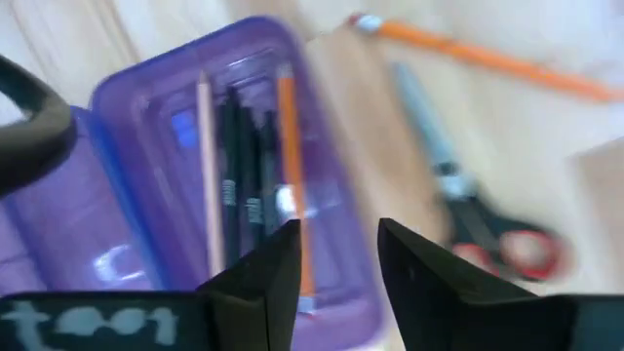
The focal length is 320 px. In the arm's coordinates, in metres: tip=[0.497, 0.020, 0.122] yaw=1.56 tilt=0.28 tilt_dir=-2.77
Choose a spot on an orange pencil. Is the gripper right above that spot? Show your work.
Orange pencil: at (289, 125)
Where the gripper would land: (347, 190)
Error right in the image ~ -0.039 m
Error up in the image ~ 0.047 m
Image right, in the arm's axes = (cos(yaw), sin(yaw)) = (cos(1.56), sin(1.56)) = (0.011, 1.000)
Image up, in the arm's axes = (-sin(yaw), cos(yaw)) = (-1.000, 0.011)
Move = error right * image right + error up * image up = -0.039 * (0.011, 1.000) + 0.047 * (-1.000, 0.011) = (-0.047, -0.038) m
Target = tip + move = (0.497, 0.020) + (-0.047, -0.038) = (0.450, -0.018) m
Length of the move = sqrt((-0.047)**2 + (-0.038)**2) = 0.060 m
Lined up (within 0.02 m)? 0.060 >= 0.02, so no
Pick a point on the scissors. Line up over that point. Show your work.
Scissors: at (505, 245)
Where the gripper would land: (347, 190)
Error right in the image ~ 0.108 m
Error up in the image ~ -0.037 m
Image right, in the arm's axes = (cos(yaw), sin(yaw)) = (cos(1.56), sin(1.56)) = (0.011, 1.000)
Image up, in the arm's axes = (-sin(yaw), cos(yaw)) = (-1.000, 0.011)
Move = error right * image right + error up * image up = 0.108 * (0.011, 1.000) + (-0.037) * (-1.000, 0.011) = (0.038, 0.108) m
Target = tip + move = (0.497, 0.020) + (0.038, 0.108) = (0.535, 0.128) m
Length of the move = sqrt(0.038**2 + 0.108**2) = 0.114 m
Already lined up (within 0.02 m)? 0.114 >= 0.02, so no
